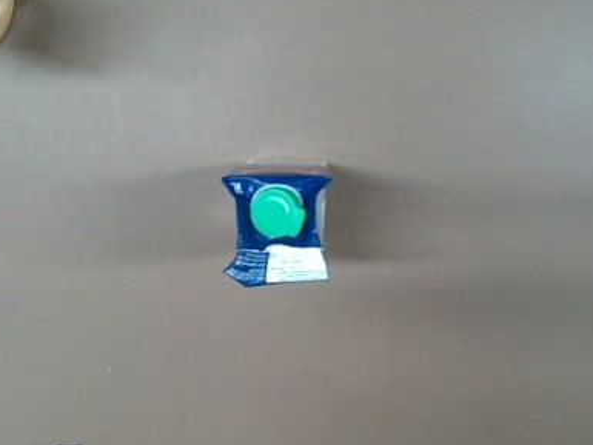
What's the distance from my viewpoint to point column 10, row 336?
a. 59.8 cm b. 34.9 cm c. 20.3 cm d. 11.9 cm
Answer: a.
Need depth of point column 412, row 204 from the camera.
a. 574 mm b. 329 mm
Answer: a.
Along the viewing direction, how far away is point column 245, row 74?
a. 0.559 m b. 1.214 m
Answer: a.
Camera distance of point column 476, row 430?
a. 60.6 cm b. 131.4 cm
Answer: a.
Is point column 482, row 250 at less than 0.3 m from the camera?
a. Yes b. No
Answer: b.
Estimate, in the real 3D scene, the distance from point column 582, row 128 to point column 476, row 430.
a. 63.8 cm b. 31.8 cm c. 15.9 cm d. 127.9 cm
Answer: b.
